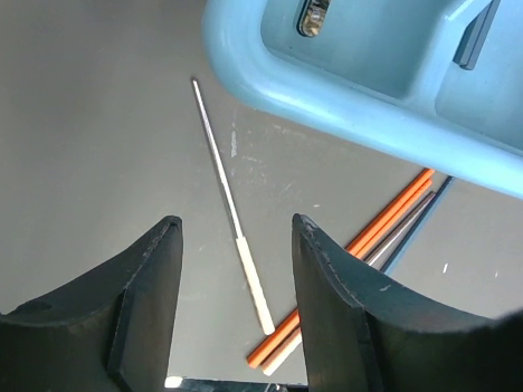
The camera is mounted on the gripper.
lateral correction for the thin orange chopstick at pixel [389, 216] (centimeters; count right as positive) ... 11.2
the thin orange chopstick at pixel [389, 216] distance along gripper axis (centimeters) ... 9.7
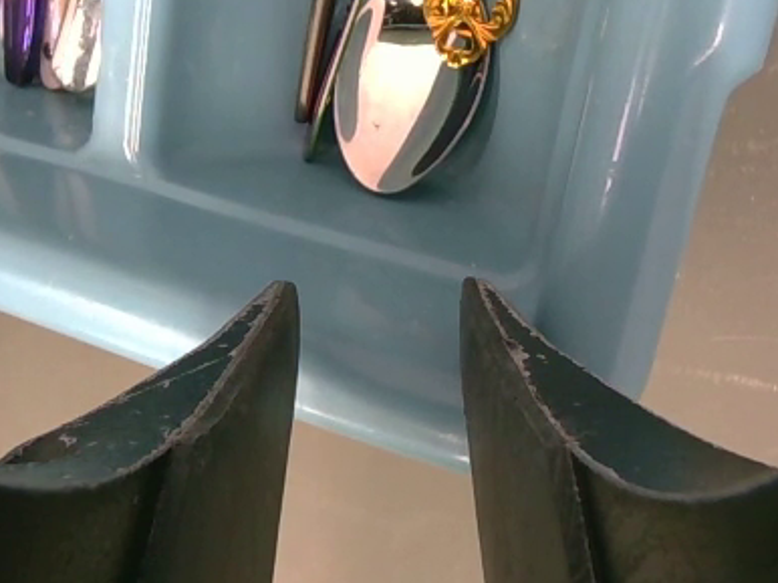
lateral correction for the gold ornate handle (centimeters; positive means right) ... 2.1
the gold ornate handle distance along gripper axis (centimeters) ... 8.8
